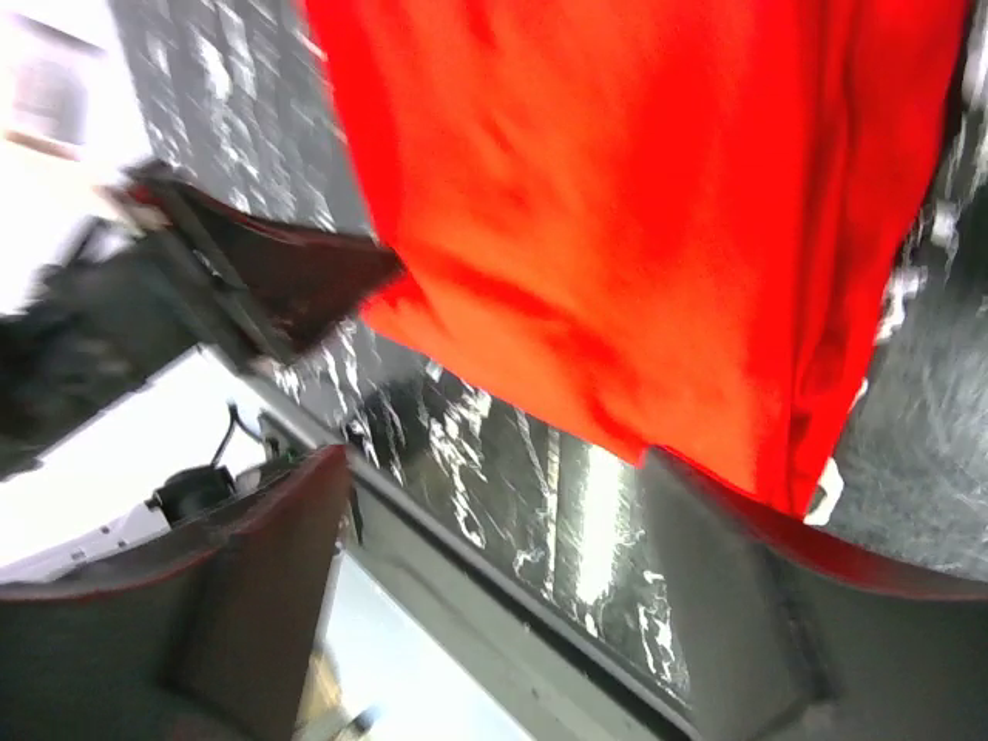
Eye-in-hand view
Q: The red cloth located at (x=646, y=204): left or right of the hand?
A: right
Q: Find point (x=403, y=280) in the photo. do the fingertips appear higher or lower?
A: lower
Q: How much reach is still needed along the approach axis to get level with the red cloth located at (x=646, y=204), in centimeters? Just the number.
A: 8.5
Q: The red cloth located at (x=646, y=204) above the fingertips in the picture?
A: yes
